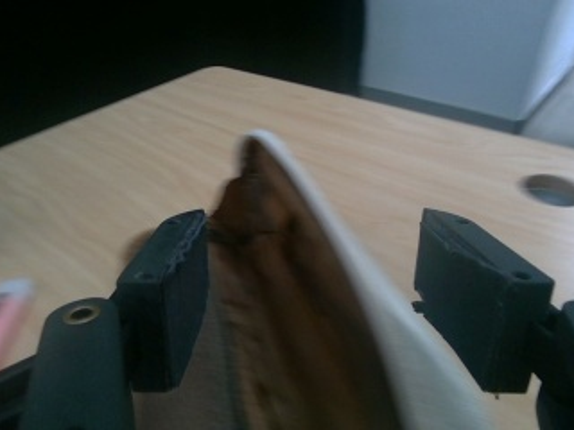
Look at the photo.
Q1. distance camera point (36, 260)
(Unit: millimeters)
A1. I'd estimate 316mm.

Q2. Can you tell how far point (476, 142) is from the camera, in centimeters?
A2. Maybe 41.7cm.

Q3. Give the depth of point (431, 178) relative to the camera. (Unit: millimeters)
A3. 369mm, roughly.

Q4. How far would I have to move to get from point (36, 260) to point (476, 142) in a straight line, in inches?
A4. I'd say 17.1in.

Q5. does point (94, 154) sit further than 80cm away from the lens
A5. No

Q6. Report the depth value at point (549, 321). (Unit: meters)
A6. The camera is 0.070m from point (549, 321).

